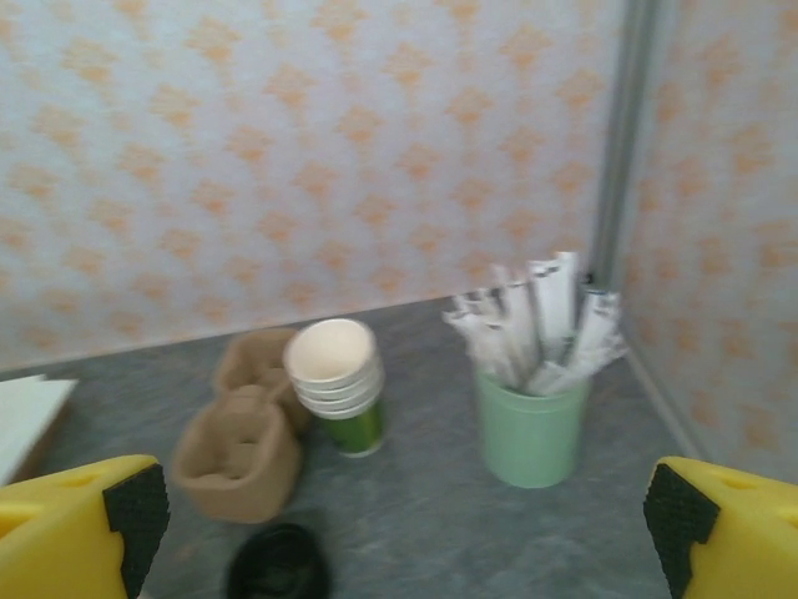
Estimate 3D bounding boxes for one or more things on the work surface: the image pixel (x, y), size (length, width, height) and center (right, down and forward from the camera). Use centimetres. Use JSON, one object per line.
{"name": "stacked paper cup", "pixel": [334, 367], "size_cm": [9.0, 7.9, 15.9], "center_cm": [-6.0, 11.2, 55.0]}
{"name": "green cup", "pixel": [357, 432], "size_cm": [6.6, 2.0, 10.2], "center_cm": [-4.5, 15.0, 54.7]}

